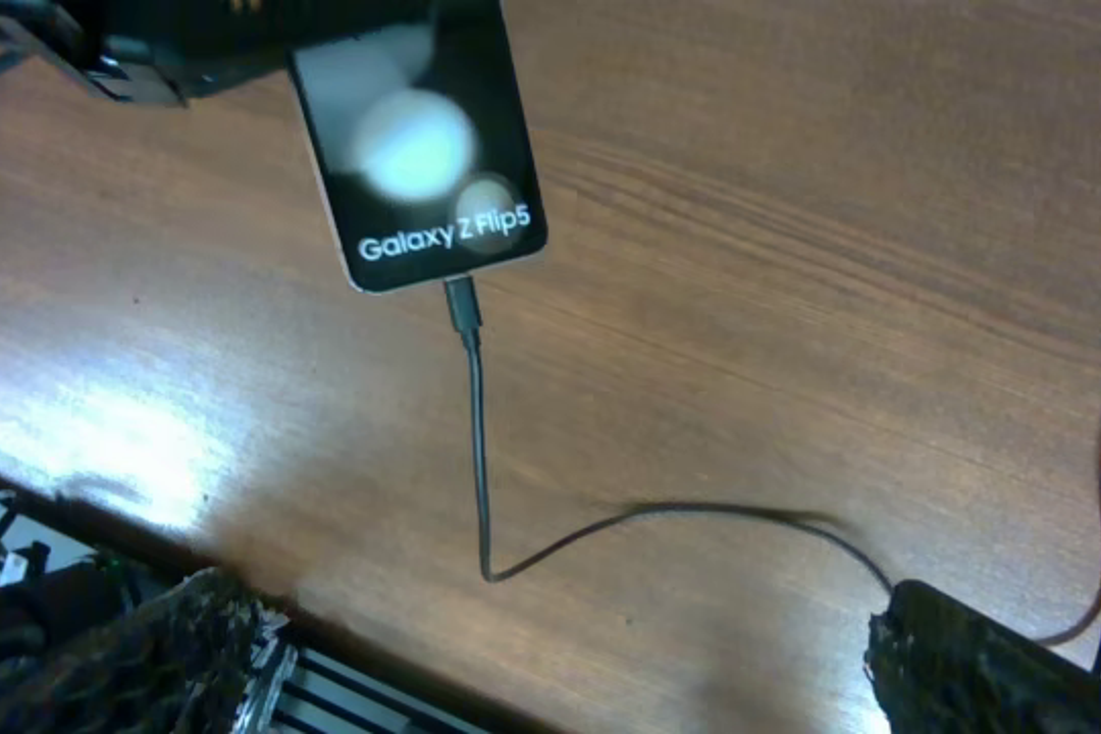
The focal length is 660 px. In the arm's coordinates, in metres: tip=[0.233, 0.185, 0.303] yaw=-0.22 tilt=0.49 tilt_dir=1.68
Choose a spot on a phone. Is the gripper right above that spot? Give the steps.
Phone: at (421, 141)
Where the gripper would land: (661, 442)
Gap right in the image ≈ -0.068 m
Gap up in the image ≈ 0.110 m
Image right, in the arm's axes = (cos(yaw), sin(yaw)) = (cos(-0.22), sin(-0.22)) = (0.976, -0.218)
Image up, in the arm's axes = (-sin(yaw), cos(yaw)) = (0.218, 0.976)
Move = gap right · image right + gap up · image up = -0.068 · (0.976, -0.218) + 0.110 · (0.218, 0.976) = (-0.042, 0.122) m
Target = tip + move = (0.233, 0.185) + (-0.042, 0.122) = (0.191, 0.307) m
Length of the move = √((-0.042)² + 0.122²) = 0.129 m
Lined up (within 0.02 m)? 0.129 ≥ 0.02, so no
